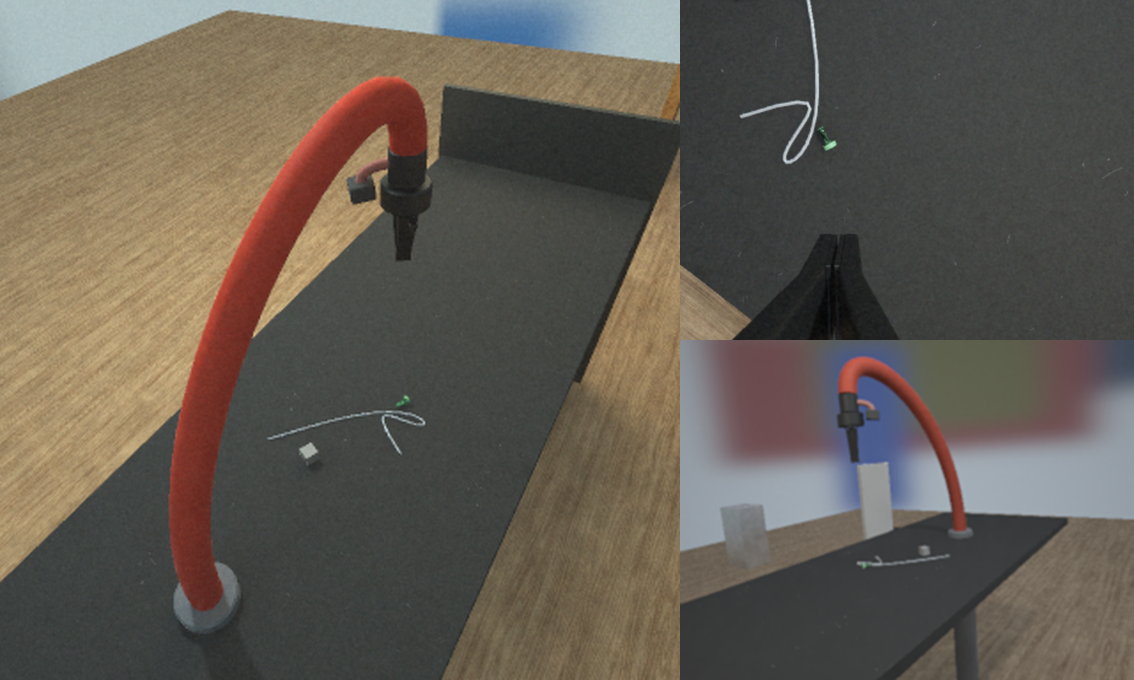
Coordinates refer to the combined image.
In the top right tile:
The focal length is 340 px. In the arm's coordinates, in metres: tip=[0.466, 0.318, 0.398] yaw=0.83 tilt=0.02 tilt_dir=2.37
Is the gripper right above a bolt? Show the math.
Bolt: at (826, 139)
Where the gripper would land: (862, 139)
Error right in the image ≈ -0.041 m
Error up in the image ≈ 0.000 m
Image right, in the arm's axes = (cos(yaw), sin(yaw)) = (cos(0.83), sin(0.83)) = (0.675, 0.738)
Image up, in the arm's axes = (-sin(yaw), cos(yaw)) = (-0.738, 0.675)
Move = error right * image right + error up * image up = -0.041 * (0.675, 0.738) + 0.000 * (-0.738, 0.675) = (-0.028, -0.030) m
New position = tip + move = (0.466, 0.318) + (-0.028, -0.030) = (0.438, 0.288) m
Length of the move = sqrt((-0.028)^2 + (-0.030)^2) = 0.041 m
Lined up (within 0.02 m)? 0.041 >= 0.02, so no
